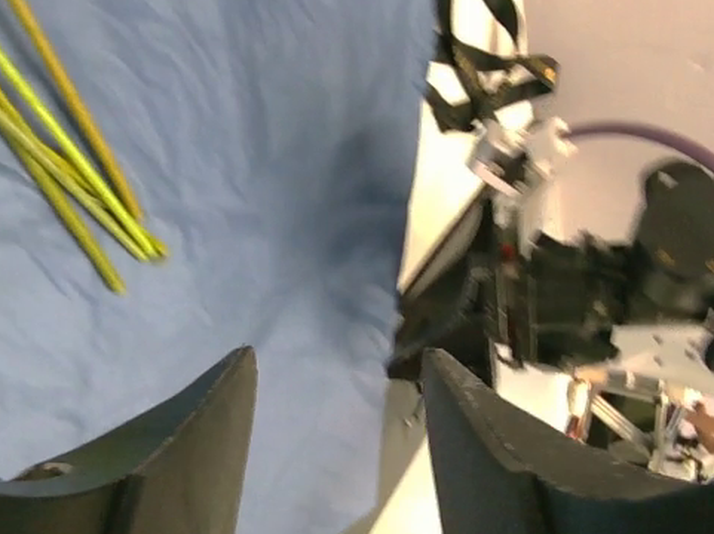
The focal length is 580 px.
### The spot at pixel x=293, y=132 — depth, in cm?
roughly 36.4 centimetres

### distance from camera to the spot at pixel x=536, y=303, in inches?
roughly 14.4 inches

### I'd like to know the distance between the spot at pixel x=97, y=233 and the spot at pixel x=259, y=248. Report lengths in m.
roughly 0.107 metres

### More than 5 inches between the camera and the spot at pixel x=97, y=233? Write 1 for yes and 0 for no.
1

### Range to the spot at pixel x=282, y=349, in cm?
roughly 37.9 centimetres

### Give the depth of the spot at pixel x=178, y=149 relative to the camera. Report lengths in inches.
roughly 11.7 inches

